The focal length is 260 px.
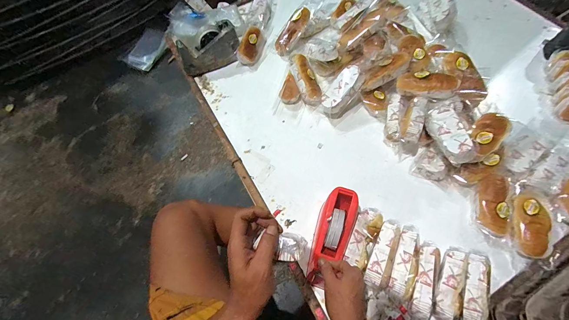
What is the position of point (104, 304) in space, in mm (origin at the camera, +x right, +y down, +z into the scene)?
(-621, 498, 884)

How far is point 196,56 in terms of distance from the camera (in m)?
0.811

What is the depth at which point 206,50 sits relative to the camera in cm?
81.8

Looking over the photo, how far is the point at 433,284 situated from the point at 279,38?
2.629ft

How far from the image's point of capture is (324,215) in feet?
1.822

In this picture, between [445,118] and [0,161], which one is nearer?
[445,118]

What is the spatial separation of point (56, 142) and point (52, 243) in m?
0.456

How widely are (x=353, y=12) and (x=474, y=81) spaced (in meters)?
0.418

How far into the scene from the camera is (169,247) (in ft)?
1.651

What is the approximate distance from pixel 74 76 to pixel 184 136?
2.613ft

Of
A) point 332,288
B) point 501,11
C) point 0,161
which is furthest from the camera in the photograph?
point 0,161

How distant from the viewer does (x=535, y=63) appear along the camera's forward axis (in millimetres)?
836

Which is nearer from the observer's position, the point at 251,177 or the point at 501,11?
the point at 251,177

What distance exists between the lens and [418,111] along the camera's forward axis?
2.029 feet

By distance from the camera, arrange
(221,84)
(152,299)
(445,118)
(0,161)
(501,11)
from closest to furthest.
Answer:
(152,299) < (445,118) < (221,84) < (501,11) < (0,161)

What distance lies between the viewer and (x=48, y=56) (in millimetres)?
1234

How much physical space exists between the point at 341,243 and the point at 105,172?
3.390ft

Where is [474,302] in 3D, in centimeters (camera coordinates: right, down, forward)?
(35.1, 26.3, 47.3)

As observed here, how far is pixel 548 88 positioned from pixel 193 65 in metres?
1.097

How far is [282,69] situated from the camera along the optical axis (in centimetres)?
82.3

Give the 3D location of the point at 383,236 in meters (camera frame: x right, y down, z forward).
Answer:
(0.207, 0.159, 0.535)

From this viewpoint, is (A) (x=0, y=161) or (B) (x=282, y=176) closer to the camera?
(B) (x=282, y=176)

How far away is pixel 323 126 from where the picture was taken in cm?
74.2
